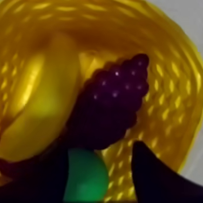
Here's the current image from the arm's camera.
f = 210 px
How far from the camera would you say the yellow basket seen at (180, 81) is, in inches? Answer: 7.5 inches
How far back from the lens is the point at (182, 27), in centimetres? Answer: 25.7 centimetres
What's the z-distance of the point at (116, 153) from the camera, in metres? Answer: 0.223 metres
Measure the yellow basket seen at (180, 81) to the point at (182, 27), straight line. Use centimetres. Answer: 11.0 centimetres
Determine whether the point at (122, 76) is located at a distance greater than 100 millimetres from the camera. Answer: yes
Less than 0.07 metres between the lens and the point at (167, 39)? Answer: no
